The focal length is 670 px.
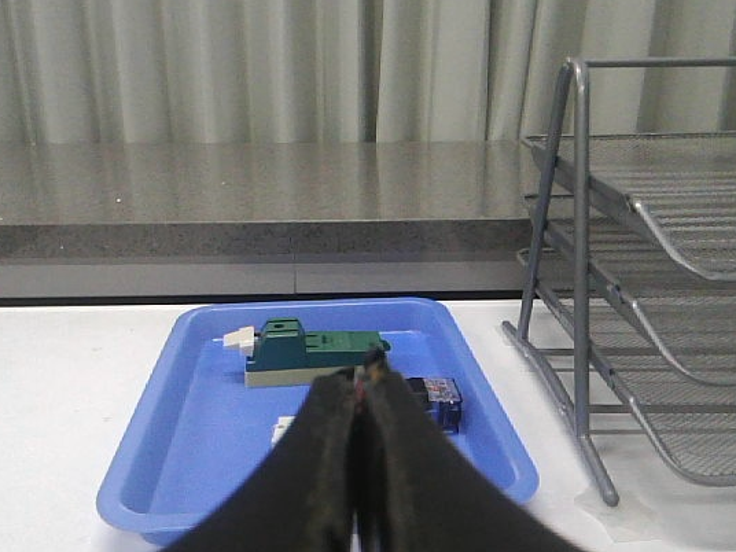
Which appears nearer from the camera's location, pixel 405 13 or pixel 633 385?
pixel 633 385

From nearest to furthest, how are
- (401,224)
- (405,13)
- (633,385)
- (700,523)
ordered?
(700,523) < (633,385) < (401,224) < (405,13)

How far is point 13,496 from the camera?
1.436ft

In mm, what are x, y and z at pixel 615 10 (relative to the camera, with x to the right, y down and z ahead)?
(461, -495, 1263)

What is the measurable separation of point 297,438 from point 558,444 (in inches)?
17.22

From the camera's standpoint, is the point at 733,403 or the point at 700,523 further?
the point at 733,403

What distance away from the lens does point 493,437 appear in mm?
453

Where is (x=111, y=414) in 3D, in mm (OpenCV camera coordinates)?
(-202, 109, 533)

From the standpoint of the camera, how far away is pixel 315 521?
7.4 centimetres

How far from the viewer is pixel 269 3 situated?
122.2 centimetres

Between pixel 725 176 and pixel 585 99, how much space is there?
24.6 centimetres

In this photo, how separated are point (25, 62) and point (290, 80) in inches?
19.39

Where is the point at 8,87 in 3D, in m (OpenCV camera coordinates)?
(-0.678, -0.357, 1.262)

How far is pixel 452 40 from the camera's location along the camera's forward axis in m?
1.248

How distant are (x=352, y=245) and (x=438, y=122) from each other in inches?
25.15

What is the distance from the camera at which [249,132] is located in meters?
1.335

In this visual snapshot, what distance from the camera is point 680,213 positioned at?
50.3cm

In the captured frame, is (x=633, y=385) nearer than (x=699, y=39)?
Yes

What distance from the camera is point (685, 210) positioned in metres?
0.509

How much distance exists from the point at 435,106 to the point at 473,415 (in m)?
0.907

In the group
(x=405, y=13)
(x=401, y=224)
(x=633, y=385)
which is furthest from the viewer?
(x=405, y=13)

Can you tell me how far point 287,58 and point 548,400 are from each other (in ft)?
2.981

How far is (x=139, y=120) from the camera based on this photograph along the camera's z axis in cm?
128.9
